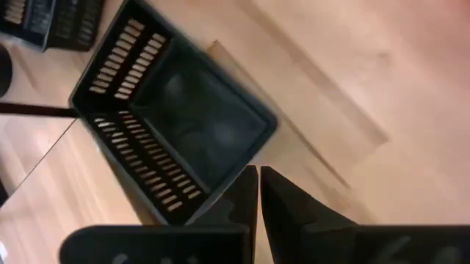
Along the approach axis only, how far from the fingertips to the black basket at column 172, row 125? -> Something like 12.0 centimetres.
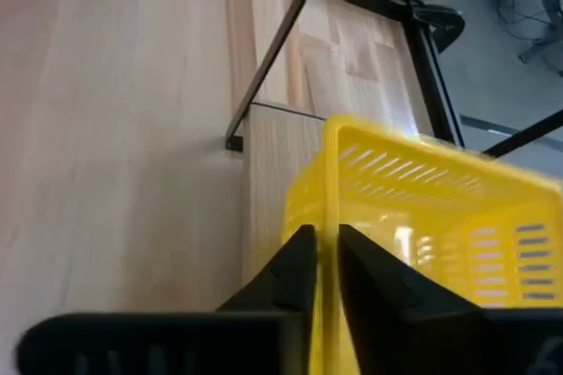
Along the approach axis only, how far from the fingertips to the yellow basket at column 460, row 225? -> Something like 8.5 centimetres.
